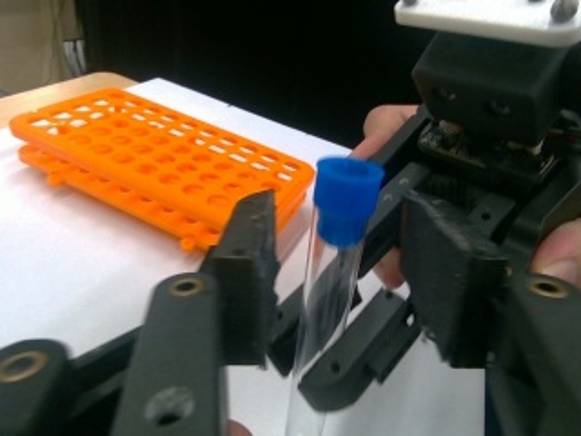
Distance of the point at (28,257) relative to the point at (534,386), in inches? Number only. 12.5
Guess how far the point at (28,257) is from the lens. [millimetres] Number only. 285
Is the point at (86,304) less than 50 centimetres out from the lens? yes
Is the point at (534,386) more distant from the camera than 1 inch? yes
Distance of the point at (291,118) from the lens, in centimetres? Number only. 118.6
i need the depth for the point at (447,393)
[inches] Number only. 10.2
